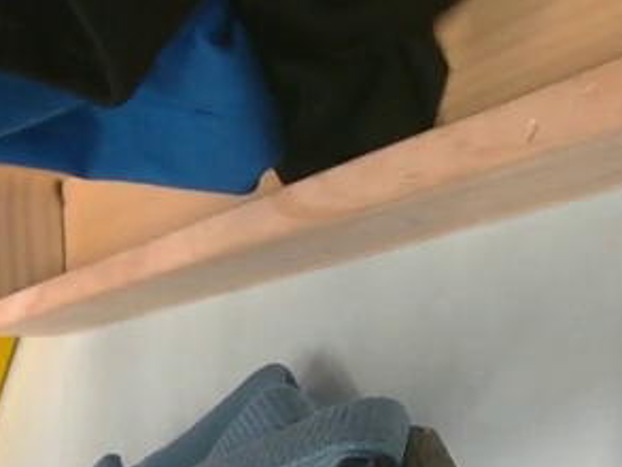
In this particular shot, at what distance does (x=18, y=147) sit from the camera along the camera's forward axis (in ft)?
1.00

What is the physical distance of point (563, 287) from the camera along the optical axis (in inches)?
10.34

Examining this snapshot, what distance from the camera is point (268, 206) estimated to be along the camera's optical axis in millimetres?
302

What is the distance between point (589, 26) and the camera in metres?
0.26

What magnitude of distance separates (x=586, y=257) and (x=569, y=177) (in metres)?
0.03

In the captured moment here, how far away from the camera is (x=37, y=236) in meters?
0.52

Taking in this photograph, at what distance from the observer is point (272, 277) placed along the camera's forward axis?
37.2 centimetres

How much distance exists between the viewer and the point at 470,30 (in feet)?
0.98

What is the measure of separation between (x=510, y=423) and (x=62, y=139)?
0.19 meters

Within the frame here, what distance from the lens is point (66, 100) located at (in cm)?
26.8

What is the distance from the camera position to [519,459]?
0.27m

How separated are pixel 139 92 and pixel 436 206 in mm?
113

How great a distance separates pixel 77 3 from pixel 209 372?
252 millimetres

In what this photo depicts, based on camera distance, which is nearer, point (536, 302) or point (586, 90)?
point (586, 90)

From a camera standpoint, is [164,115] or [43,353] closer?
[164,115]

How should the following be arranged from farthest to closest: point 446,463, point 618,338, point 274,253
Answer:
1. point 274,253
2. point 618,338
3. point 446,463

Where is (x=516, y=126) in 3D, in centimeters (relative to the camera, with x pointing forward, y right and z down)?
(22.2, 5.5, -2.8)

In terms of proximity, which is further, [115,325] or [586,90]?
[115,325]

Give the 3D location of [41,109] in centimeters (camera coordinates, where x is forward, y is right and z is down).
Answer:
(26.3, -7.9, -3.6)

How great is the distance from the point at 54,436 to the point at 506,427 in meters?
0.36

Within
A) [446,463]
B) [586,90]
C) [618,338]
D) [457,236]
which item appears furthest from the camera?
[457,236]

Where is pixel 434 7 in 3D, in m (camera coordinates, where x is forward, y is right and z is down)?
(0.296, 0.043, -0.077)

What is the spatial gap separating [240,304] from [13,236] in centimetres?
18.6
